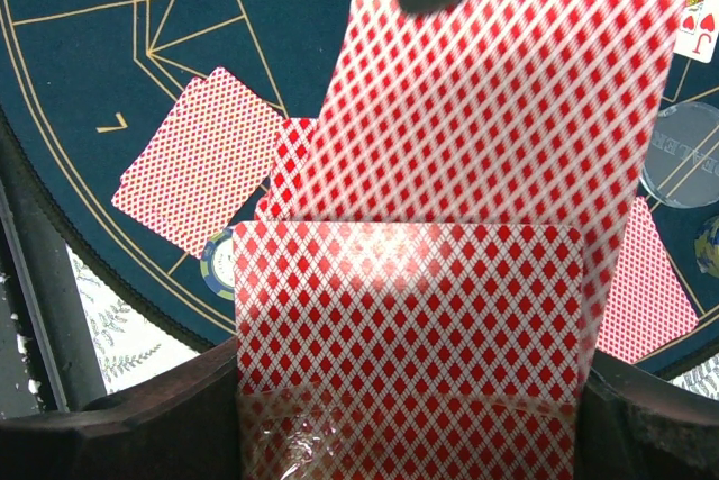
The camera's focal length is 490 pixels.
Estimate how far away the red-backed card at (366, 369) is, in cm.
9.0
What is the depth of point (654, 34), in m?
0.080
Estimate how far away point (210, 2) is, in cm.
28.2
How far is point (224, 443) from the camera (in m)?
0.086
